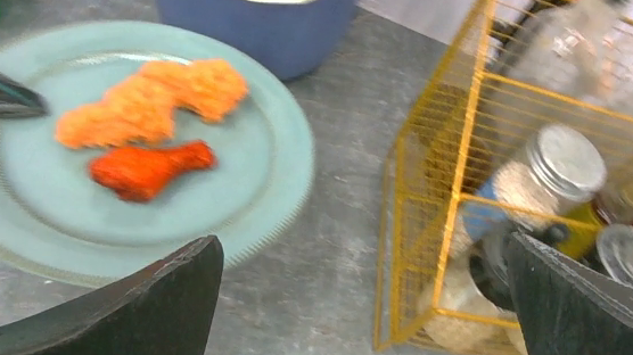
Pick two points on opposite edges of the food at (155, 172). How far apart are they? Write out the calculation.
Actual span ≈ 6.6 cm
Opposite edges: (93, 177), (206, 168)
Apparent span = √((206 - 93)² + (177 - 168)²) = 113 px
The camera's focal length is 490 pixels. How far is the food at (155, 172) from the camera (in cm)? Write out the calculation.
Depth = focal length × actual span / apparent span = 490 × 6.6 / 113 = 28.6 cm
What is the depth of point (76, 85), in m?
0.33
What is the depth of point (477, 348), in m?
0.44
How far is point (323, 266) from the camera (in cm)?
45.0
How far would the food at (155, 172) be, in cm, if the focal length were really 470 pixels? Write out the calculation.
Depth = focal length × actual span / apparent span = 470 × 6.6 / 113 = 27.5 cm
